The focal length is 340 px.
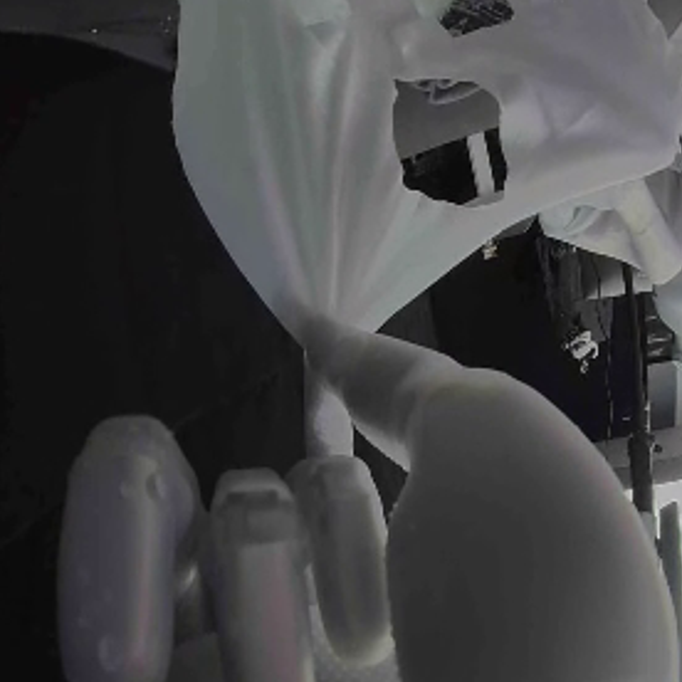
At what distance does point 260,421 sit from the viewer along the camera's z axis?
2.625 ft

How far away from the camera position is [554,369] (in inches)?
84.00

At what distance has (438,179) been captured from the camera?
228.8 cm

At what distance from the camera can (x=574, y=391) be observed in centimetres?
207.6

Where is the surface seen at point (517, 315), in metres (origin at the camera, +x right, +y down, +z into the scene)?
(1.263, -0.196, 2.218)

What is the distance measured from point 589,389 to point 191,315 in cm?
253.0

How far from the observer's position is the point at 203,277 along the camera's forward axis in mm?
682

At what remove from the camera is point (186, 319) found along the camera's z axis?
62.6 cm

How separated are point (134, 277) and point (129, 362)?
116 millimetres

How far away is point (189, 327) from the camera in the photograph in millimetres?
632

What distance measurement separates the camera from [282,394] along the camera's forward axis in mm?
890

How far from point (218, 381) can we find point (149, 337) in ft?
0.593

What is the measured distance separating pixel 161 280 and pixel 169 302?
0.036 metres

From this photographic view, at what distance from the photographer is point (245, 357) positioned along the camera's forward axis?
2.569ft

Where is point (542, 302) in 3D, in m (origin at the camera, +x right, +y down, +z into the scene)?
(1.412, -0.278, 2.120)

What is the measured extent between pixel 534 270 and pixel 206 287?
86.72 inches

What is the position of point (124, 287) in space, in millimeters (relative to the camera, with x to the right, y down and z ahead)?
(-362, -87, 512)

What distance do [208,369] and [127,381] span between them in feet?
0.622
